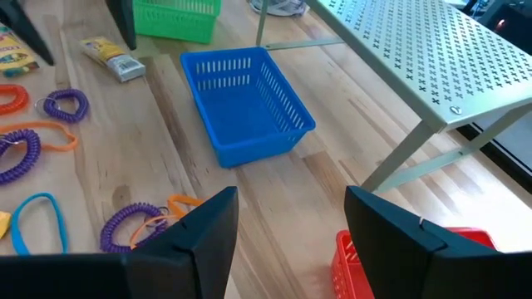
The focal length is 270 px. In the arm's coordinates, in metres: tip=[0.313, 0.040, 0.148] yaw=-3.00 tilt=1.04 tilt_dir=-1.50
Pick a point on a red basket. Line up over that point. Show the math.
Red basket: pixel (350, 281)
Spot straight below the gripper: (260, 286)
Offset right in the picture ≈ 0.063 m
Offset up in the picture ≈ -0.006 m
Picture right, in the arm's axes = (cos(yaw), sin(yaw)) = (cos(-3.00), sin(-3.00)) = (-0.990, -0.141)
Picture up, in the arm's axes = (-sin(yaw), cos(yaw)) = (0.141, -0.990)
Move = offset right × picture right + offset up × picture up = 0.063 × (-0.990, -0.141) + (-0.006) × (0.141, -0.990) = (-0.063, -0.003) m
New position = tip + move = (0.313, 0.040) + (-0.063, -0.003) = (0.250, 0.037) m
Distance to move = √((-0.063)² + (-0.003)²) = 0.063 m
Lined up already (within 0.02 m)? 0.063 ≥ 0.02, so no
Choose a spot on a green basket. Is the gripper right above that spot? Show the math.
Green basket: pixel (172, 19)
Spot straight below the gripper: (260, 286)
Offset right in the picture ≈ -0.152 m
Offset up in the picture ≈ 0.361 m
Picture right, in the arm's axes = (cos(yaw), sin(yaw)) = (cos(-3.00), sin(-3.00)) = (-0.990, -0.141)
Picture up, in the arm's axes = (-sin(yaw), cos(yaw)) = (0.141, -0.990)
Move = offset right × picture right + offset up × picture up = -0.152 × (-0.990, -0.141) + 0.361 × (0.141, -0.990) = (0.201, -0.336) m
New position = tip + move = (0.313, 0.040) + (0.201, -0.336) = (0.514, -0.296) m
Distance to move = √(0.201² + (-0.336)²) = 0.392 m
Lined up (within 0.02 m)? 0.392 ≥ 0.02, so no
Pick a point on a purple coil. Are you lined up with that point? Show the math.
Purple coil: pixel (145, 208)
Spot straight below the gripper: (260, 286)
Offset right in the picture ≈ -0.112 m
Offset up in the picture ≈ 0.060 m
Picture right, in the arm's axes = (cos(yaw), sin(yaw)) = (cos(-3.00), sin(-3.00)) = (-0.990, -0.141)
Picture up, in the arm's axes = (-sin(yaw), cos(yaw)) = (0.141, -0.990)
Move = offset right × picture right + offset up × picture up = -0.112 × (-0.990, -0.141) + 0.060 × (0.141, -0.990) = (0.119, -0.044) m
New position = tip + move = (0.313, 0.040) + (0.119, -0.044) = (0.432, -0.004) m
Distance to move = √(0.119² + (-0.044)²) = 0.127 m
Lined up (within 0.02 m)? 0.127 ≥ 0.02, so no
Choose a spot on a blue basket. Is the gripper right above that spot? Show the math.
Blue basket: pixel (258, 119)
Spot straight below the gripper: (260, 286)
Offset right in the picture ≈ -0.010 m
Offset up in the picture ≈ 0.201 m
Picture right, in the arm's axes = (cos(yaw), sin(yaw)) = (cos(-3.00), sin(-3.00)) = (-0.990, -0.141)
Picture up, in the arm's axes = (-sin(yaw), cos(yaw)) = (0.141, -0.990)
Move = offset right × picture right + offset up × picture up = -0.010 × (-0.990, -0.141) + 0.201 × (0.141, -0.990) = (0.038, -0.198) m
New position = tip + move = (0.313, 0.040) + (0.038, -0.198) = (0.351, -0.158) m
Distance to move = √(0.038² + (-0.198)²) = 0.202 m
Lined up (within 0.02 m)? 0.202 ≥ 0.02, so no
